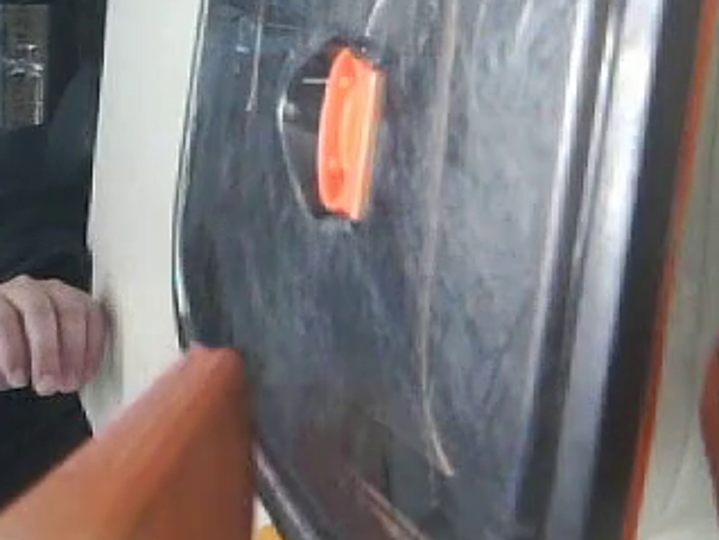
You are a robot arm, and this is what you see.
(1) Depth reading at pixel 100,529? Reply in plain English.
Solution: Estimated at 8.6 centimetres.
(2) Which lies at a shorter distance from the camera: pixel 32,77 or pixel 548,218? Reply in plain English.
Solution: Closer: pixel 548,218
(3) Estimate the distance from the camera to pixel 16,206. Reply in plain English.
Solution: Pixel 16,206 sits about 116.0 centimetres away.
(4) Can you see whether pixel 613,118 or pixel 365,389 is farther from the camera? Reply in plain English.
Solution: It would be pixel 365,389.
